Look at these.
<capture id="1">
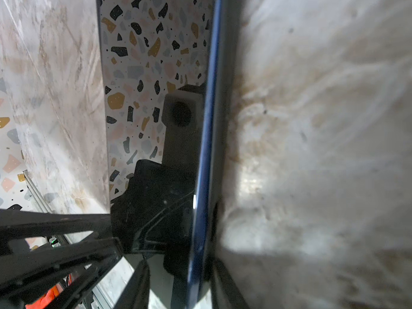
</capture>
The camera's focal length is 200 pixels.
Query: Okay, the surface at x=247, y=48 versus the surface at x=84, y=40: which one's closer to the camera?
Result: The surface at x=247, y=48.
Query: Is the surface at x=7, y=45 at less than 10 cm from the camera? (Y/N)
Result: N.
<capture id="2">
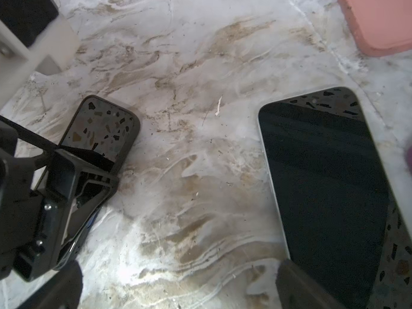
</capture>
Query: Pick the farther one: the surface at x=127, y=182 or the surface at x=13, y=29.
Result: The surface at x=127, y=182.
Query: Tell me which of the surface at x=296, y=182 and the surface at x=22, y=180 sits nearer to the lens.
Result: The surface at x=22, y=180.
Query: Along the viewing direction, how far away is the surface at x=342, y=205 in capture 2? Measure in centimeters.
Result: About 14.5 cm.
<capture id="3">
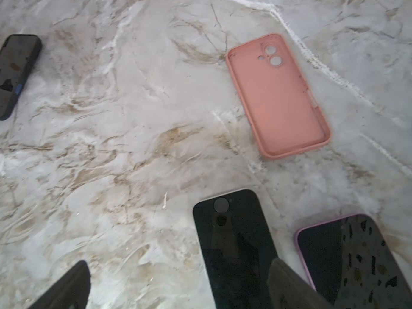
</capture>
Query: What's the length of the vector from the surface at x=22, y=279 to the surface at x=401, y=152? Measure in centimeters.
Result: About 43.0 cm.
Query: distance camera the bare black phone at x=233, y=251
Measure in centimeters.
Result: About 19.7 cm.
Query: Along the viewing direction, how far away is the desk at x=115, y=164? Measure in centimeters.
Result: About 24.2 cm.
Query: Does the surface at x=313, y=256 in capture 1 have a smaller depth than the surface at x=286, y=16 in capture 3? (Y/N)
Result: Y.
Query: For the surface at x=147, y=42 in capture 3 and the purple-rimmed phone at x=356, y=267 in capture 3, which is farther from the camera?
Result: The surface at x=147, y=42 in capture 3.
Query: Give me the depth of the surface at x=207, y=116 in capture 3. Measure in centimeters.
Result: About 25.3 cm.
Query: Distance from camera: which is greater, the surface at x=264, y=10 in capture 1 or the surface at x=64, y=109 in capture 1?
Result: The surface at x=64, y=109 in capture 1.
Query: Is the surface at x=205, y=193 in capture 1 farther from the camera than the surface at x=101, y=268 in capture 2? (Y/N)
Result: N.
